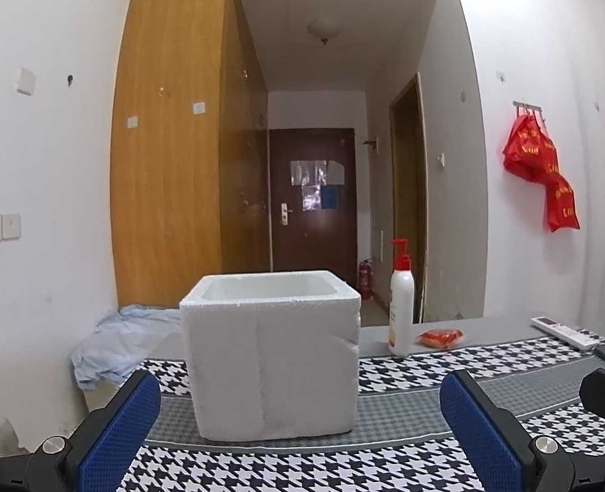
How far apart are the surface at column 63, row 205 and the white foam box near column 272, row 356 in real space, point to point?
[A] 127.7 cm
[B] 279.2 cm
A
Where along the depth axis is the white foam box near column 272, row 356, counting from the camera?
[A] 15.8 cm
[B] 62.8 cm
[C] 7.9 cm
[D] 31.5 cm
D
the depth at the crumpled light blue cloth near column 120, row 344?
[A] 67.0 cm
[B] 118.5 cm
B
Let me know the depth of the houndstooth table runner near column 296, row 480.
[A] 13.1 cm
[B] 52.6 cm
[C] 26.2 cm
C
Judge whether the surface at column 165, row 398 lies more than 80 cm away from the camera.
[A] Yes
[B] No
B
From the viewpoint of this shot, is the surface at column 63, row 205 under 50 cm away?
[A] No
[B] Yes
A
